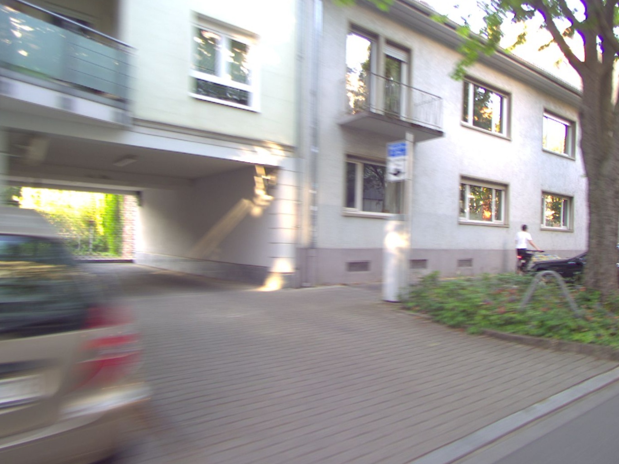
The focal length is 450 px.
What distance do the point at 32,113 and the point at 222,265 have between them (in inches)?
242

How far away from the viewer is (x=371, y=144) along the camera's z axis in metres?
11.9

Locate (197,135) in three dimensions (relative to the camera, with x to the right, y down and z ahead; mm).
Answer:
(-2192, -1813, 8990)

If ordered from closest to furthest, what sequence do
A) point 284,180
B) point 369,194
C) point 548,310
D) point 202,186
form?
1. point 548,310
2. point 284,180
3. point 202,186
4. point 369,194

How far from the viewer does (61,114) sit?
292 inches

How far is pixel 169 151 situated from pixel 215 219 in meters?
4.18

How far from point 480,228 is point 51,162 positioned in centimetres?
1282

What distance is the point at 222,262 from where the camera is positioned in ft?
41.1

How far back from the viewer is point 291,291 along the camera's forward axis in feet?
31.1

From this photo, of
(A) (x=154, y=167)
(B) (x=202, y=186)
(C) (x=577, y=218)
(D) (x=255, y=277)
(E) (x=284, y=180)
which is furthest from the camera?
(C) (x=577, y=218)

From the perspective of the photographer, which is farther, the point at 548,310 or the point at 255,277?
the point at 255,277

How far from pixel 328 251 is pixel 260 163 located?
8.61ft

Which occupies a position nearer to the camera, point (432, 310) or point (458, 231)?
point (432, 310)

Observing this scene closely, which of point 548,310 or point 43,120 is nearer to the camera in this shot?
point 548,310

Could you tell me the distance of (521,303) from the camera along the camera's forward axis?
6.65m

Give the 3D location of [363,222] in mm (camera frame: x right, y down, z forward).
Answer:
(1424, -235, 11732)

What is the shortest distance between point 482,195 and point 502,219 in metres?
2.44

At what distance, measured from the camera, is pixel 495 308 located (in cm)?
668

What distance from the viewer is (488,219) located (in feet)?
50.7

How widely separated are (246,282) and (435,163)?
664 centimetres

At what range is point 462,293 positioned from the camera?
7.25 metres

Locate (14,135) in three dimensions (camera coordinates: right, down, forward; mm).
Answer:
(-5532, -1741, 8783)

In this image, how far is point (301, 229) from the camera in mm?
10508
